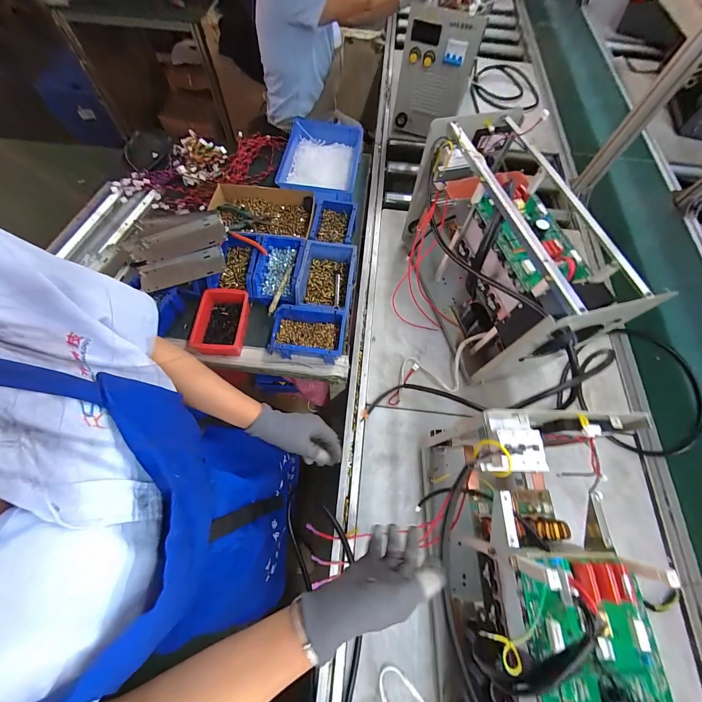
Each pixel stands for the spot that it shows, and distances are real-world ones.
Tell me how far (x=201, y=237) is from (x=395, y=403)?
1.829 feet

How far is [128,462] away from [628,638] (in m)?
0.521

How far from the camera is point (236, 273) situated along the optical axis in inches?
27.86

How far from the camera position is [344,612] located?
311 millimetres

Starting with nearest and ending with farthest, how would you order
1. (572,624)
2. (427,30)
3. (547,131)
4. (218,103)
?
(572,624) → (427,30) → (547,131) → (218,103)

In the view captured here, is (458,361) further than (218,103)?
No

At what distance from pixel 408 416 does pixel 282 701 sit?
899 millimetres

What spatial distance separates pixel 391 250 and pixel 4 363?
0.798m

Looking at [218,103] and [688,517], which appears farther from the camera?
[218,103]

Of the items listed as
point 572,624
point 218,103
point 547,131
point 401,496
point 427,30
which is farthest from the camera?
point 218,103

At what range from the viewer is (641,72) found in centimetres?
140.0

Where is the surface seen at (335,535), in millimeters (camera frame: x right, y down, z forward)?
(-28, 341, 554)

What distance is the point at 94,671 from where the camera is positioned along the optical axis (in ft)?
0.628

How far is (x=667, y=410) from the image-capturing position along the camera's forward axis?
69.1 cm

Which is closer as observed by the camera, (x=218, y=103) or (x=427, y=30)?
(x=427, y=30)

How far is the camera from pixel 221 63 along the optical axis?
4.437 ft

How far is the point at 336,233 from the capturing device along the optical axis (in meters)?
0.762

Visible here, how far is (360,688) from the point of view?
1.582 feet

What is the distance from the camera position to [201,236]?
0.652 m

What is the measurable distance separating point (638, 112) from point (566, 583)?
1.037 m

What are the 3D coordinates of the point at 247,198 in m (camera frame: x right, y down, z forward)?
(-0.275, -0.406, 0.796)

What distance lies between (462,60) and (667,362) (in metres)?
0.931

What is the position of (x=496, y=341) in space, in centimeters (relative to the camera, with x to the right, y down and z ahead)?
(31.0, -2.1, 64.0)
